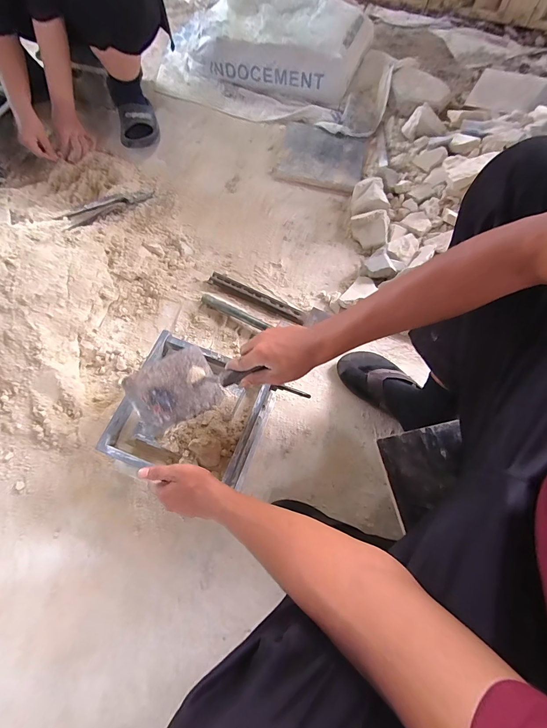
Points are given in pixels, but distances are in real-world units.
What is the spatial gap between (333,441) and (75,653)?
0.573 metres

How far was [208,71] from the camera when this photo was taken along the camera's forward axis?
3.570 feet

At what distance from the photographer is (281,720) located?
0.213m

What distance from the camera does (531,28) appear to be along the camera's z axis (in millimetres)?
1373

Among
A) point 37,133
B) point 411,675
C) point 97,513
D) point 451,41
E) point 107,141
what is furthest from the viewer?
point 451,41

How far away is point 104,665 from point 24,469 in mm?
372

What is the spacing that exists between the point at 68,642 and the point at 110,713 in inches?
4.93

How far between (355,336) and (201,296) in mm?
474

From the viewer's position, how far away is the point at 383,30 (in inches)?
49.64

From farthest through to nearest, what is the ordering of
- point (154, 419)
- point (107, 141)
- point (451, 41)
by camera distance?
point (451, 41)
point (107, 141)
point (154, 419)

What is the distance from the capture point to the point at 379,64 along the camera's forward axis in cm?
114.4

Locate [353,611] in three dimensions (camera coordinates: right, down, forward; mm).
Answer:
(60, 187, 249)

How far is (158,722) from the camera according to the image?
0.521m

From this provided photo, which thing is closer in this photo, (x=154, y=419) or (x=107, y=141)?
(x=154, y=419)

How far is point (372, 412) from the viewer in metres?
0.707

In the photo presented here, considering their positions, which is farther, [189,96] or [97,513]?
[189,96]

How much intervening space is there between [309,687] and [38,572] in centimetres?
58.7

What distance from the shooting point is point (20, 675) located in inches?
21.20

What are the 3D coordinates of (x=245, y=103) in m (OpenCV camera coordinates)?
(-0.092, -0.841, 1.064)

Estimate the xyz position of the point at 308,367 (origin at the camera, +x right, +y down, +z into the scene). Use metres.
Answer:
(0.049, 0.005, 0.457)

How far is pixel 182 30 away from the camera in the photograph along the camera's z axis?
3.918 feet

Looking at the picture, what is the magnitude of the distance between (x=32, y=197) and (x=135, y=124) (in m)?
0.366

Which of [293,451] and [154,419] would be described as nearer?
[154,419]
